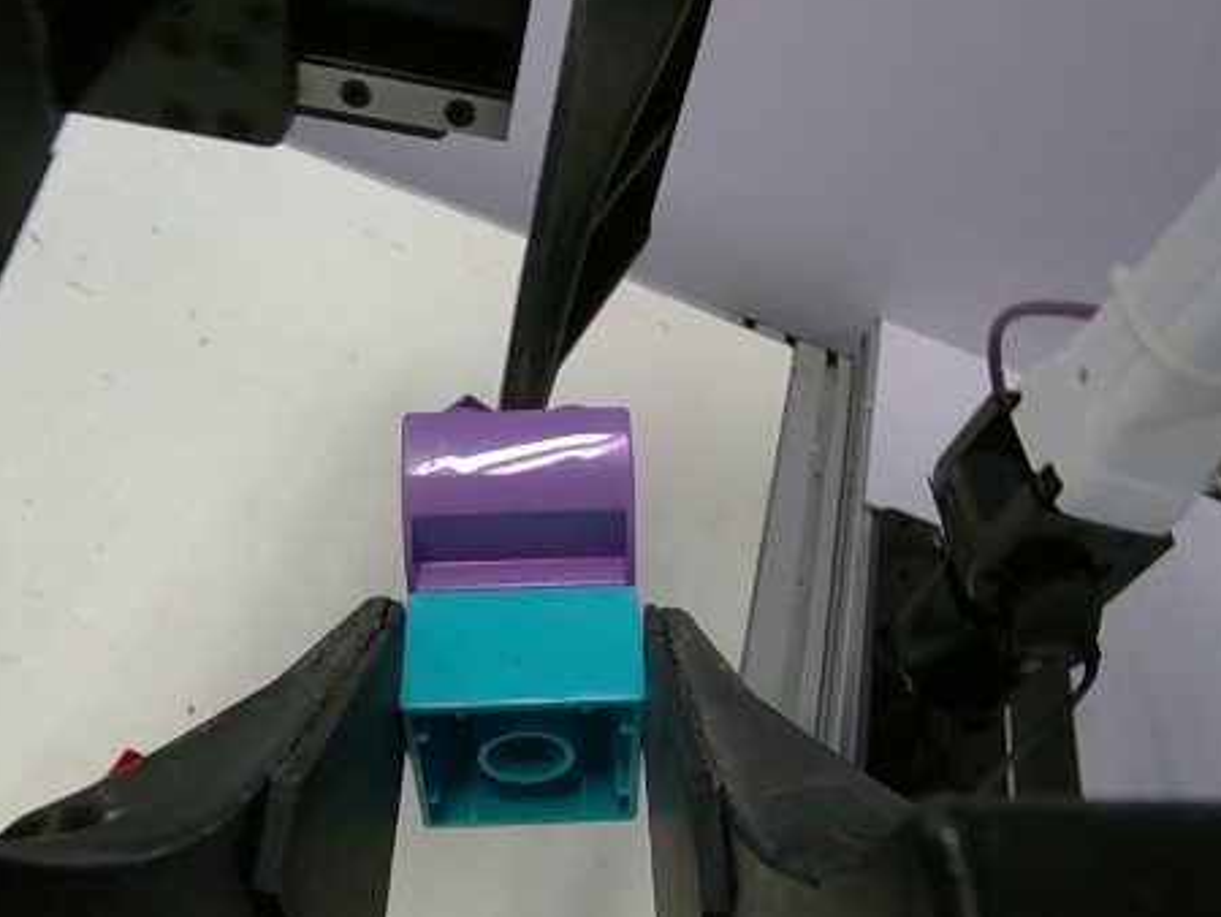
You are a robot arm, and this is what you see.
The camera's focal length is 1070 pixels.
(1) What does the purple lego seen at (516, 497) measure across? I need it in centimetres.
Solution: 3.1
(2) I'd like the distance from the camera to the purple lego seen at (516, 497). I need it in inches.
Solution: 5.7
